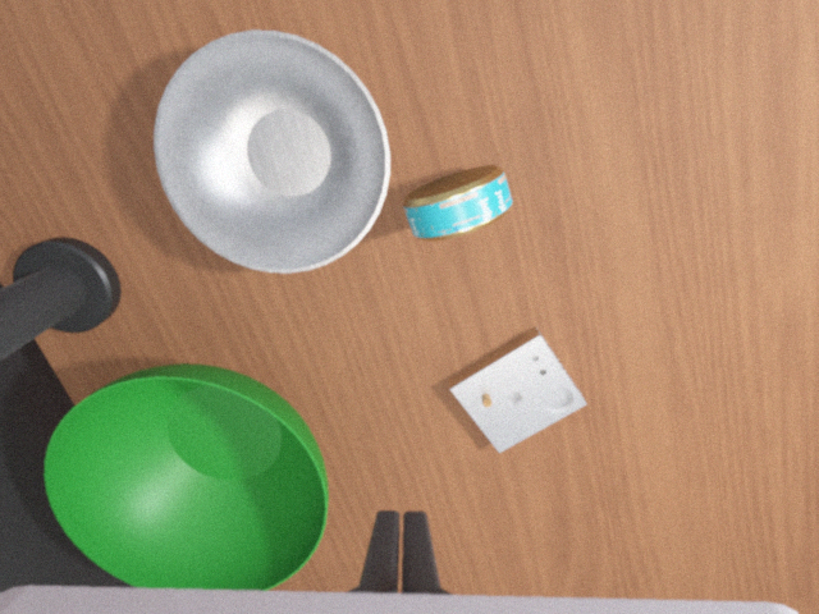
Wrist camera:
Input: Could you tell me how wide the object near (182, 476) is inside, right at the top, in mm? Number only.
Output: 244
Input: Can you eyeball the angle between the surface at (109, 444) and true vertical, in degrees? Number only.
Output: 38
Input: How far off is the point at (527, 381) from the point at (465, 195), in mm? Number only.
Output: 215
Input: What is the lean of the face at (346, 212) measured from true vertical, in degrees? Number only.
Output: 41
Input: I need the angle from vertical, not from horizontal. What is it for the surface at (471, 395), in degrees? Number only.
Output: 90
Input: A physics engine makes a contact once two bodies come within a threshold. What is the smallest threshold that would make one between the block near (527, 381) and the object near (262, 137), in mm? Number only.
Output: 179
